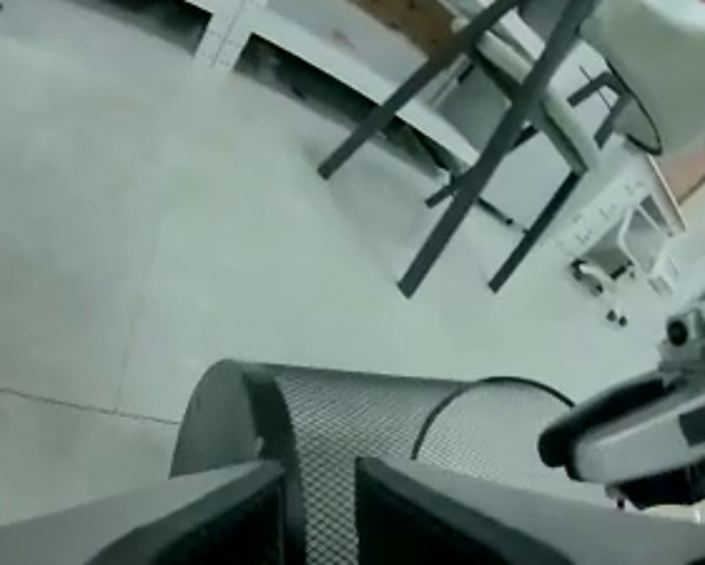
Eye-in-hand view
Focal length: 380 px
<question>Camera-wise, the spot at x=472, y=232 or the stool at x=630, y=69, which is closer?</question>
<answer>The stool at x=630, y=69</answer>
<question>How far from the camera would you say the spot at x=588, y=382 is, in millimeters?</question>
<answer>1075 millimeters</answer>
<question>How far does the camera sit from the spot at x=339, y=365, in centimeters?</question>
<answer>47.5 centimeters</answer>
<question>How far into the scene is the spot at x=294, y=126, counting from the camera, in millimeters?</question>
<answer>947 millimeters</answer>
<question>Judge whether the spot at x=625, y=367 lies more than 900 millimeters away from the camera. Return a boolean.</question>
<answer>True</answer>
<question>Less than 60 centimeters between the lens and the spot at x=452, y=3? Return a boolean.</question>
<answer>False</answer>
